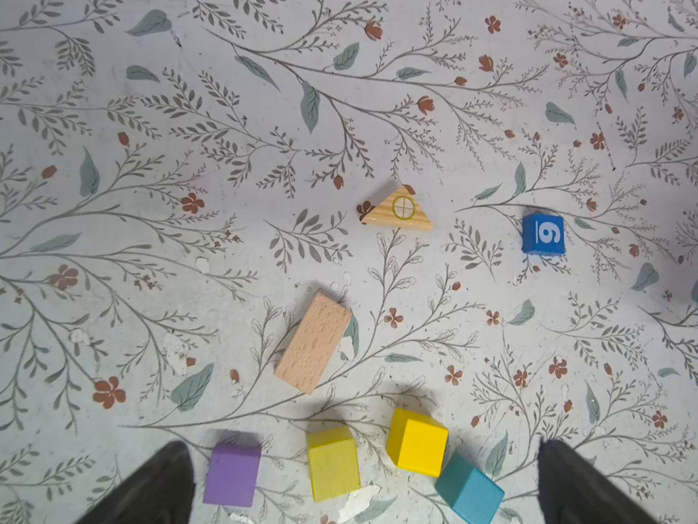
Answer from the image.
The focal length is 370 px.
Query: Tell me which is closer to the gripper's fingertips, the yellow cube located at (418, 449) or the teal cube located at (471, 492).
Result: The yellow cube.
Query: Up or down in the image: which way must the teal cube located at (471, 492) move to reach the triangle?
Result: Up.
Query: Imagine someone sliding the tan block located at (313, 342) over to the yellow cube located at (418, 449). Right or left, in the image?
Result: Right.
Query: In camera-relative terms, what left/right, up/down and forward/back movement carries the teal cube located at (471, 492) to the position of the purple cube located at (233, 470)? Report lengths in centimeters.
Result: 15.3 centimeters to the left, then 2.3 centimeters up, then 1.5 centimeters back.
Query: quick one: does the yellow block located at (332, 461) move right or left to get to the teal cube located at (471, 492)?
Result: Right.
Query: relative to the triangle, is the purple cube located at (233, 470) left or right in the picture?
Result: Left.
